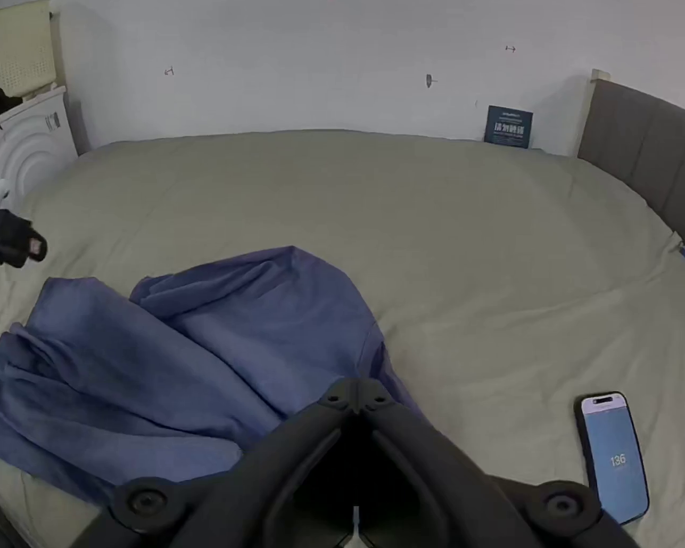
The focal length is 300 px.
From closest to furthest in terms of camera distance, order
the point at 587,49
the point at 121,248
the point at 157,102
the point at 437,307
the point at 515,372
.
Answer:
the point at 515,372, the point at 437,307, the point at 121,248, the point at 587,49, the point at 157,102

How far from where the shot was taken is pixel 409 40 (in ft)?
2.476

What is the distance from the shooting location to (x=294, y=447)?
71mm

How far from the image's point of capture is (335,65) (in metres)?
0.843

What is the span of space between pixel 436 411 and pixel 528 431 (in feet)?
0.310

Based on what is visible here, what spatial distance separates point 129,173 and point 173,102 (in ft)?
1.525

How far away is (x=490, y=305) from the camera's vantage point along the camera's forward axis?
0.343m

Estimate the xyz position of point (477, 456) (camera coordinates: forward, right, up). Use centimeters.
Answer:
(22.0, 11.5, -16.5)

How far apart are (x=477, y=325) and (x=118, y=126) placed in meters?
1.583

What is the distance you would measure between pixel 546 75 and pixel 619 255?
0.781m

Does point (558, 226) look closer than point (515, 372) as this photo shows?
No

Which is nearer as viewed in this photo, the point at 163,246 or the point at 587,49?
the point at 163,246

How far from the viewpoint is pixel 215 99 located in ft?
3.126

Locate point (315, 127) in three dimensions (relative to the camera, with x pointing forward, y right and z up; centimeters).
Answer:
(99.6, -10.1, 52.2)

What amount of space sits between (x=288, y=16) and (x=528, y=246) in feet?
3.227

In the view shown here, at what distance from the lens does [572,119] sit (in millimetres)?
808

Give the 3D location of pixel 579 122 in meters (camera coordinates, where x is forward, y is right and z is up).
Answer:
(0.795, 0.883, 0.552)

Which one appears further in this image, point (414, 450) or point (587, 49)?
point (587, 49)

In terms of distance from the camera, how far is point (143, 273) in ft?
1.311

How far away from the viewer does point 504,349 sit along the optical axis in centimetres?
29.7

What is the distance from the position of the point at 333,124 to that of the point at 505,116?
622 millimetres

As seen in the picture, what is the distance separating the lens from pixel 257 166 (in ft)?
2.288

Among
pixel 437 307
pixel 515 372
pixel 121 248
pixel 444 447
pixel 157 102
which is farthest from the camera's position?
pixel 157 102
